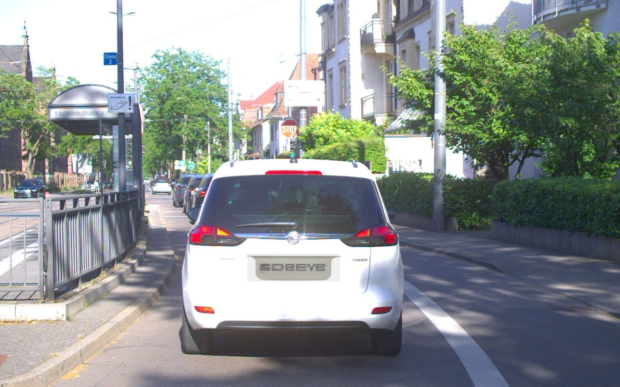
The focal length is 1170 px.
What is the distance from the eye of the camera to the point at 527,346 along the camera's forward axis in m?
10.5

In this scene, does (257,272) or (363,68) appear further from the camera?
(363,68)

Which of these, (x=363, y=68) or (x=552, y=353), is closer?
(x=552, y=353)

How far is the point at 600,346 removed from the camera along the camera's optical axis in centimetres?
1051

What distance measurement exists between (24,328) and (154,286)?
153 inches

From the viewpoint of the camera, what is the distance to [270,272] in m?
9.51

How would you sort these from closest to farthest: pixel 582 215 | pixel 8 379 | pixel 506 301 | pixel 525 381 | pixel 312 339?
pixel 8 379
pixel 525 381
pixel 312 339
pixel 506 301
pixel 582 215

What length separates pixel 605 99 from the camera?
837 inches

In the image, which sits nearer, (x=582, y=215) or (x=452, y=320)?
(x=452, y=320)

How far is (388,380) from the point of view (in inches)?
348

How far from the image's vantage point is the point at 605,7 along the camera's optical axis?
95.9 feet

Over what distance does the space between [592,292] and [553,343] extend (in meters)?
4.44

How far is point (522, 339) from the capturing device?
11057 mm

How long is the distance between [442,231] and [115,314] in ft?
57.8

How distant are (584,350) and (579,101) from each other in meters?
14.4

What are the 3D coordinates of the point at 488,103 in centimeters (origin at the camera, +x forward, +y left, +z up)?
(2832, -432, 217)

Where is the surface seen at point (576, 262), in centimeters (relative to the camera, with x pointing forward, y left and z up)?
(1879, -428, -110)

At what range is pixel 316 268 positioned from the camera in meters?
8.98

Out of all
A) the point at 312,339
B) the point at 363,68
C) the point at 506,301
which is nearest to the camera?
the point at 312,339

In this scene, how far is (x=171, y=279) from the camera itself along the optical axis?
1542 cm

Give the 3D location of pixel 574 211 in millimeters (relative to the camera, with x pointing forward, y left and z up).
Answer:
(20238, -4573, -309)

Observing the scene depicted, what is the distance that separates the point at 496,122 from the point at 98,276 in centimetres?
1617

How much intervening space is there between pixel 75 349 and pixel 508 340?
4030 mm
